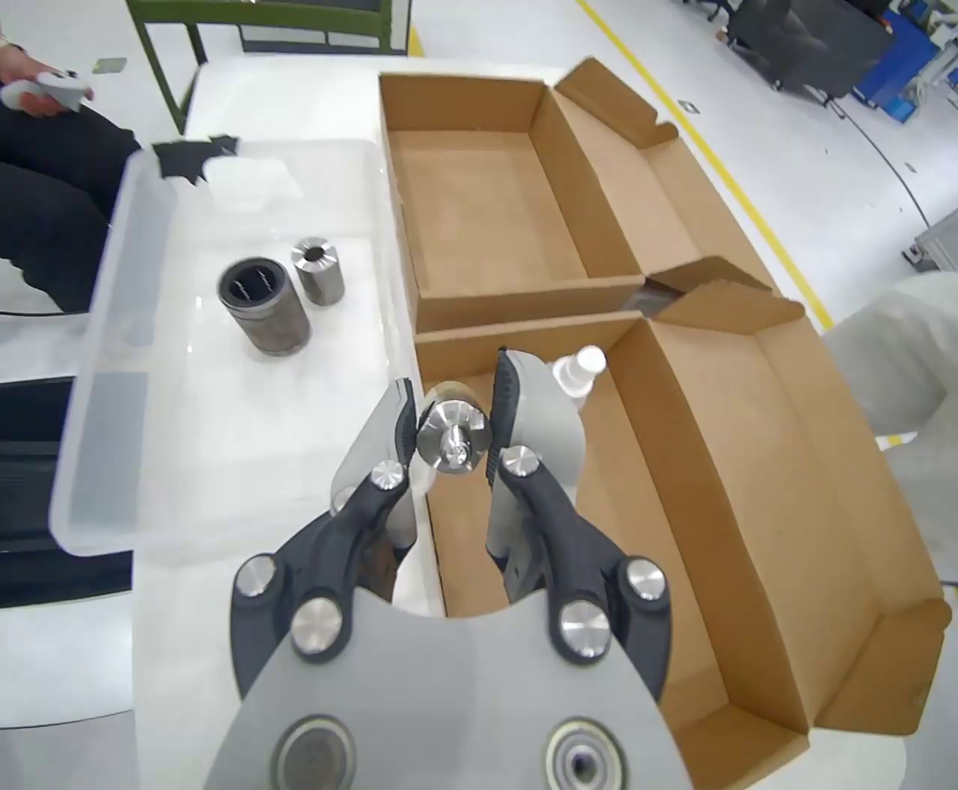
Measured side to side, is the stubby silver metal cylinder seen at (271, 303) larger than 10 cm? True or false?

False.

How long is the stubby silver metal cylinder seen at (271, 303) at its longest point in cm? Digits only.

8.1

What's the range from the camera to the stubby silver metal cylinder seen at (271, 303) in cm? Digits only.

25.9

